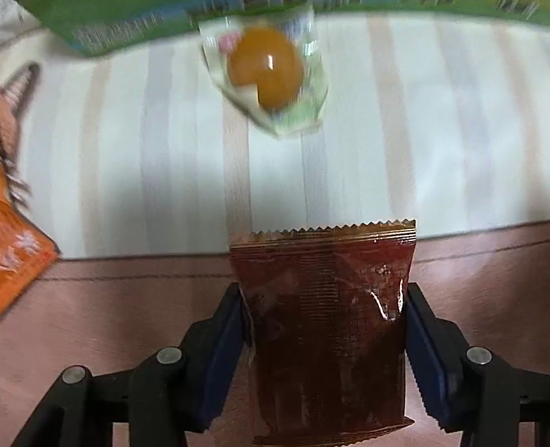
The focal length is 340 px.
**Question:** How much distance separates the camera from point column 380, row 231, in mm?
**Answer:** 100mm

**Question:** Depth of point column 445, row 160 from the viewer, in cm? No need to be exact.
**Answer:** 16cm

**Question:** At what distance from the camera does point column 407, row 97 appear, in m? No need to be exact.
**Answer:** 0.16m

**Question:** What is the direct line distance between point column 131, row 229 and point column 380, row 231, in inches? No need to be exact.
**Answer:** 5in

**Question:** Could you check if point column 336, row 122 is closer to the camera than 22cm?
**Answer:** yes

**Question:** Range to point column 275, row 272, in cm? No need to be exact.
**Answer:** 11cm

